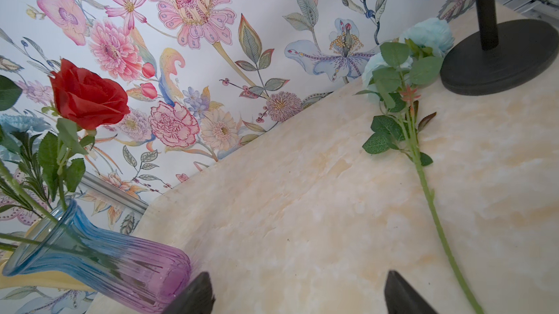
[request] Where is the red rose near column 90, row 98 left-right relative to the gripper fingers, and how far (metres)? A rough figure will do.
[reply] The lateral shift required before the jaws line up with the red rose near column 90, row 98 is 0.27 m left.
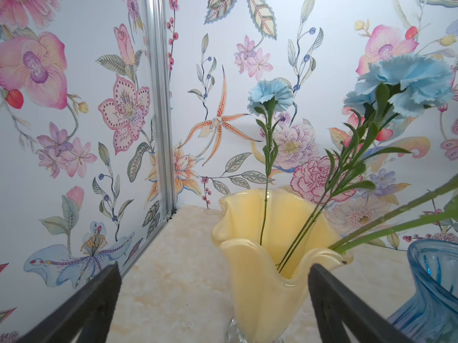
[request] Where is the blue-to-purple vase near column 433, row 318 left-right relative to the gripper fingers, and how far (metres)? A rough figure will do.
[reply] The lateral shift required before the jaws line up with the blue-to-purple vase near column 433, row 318 is 0.19 m right.
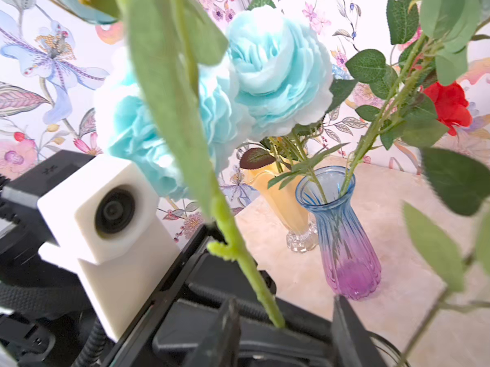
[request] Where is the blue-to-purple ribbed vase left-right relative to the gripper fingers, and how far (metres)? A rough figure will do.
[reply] The lateral shift required before the jaws line up with the blue-to-purple ribbed vase is 0.12 m right.
